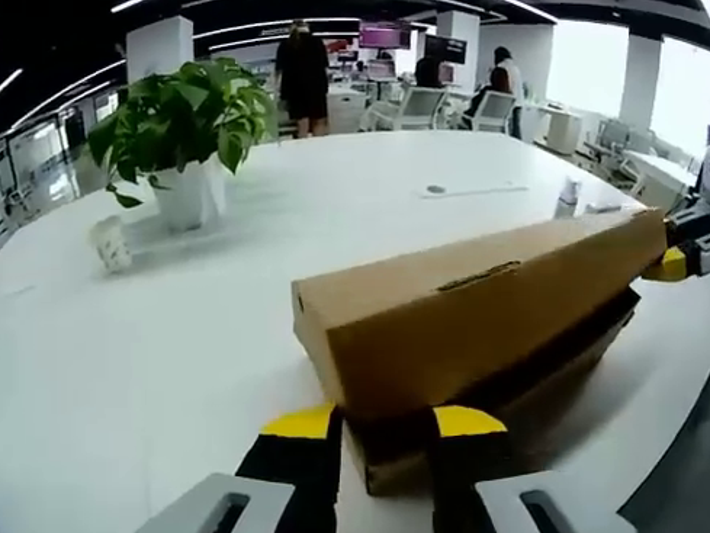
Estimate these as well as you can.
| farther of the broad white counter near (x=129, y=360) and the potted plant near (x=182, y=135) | The potted plant |
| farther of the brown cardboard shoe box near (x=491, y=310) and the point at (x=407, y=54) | The point at (x=407, y=54) |
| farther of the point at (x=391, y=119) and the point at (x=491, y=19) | The point at (x=491, y=19) |
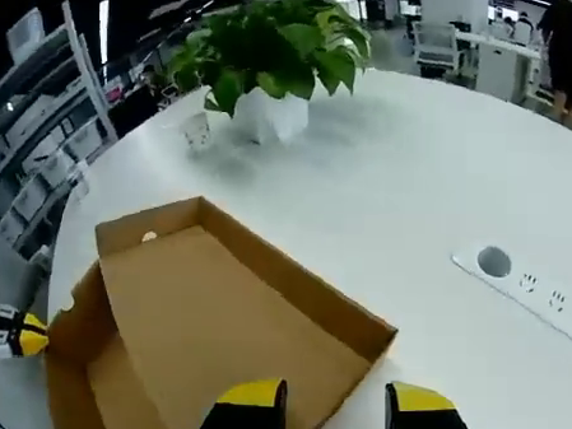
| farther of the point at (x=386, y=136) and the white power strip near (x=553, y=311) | The point at (x=386, y=136) |
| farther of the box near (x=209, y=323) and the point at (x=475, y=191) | The point at (x=475, y=191) |
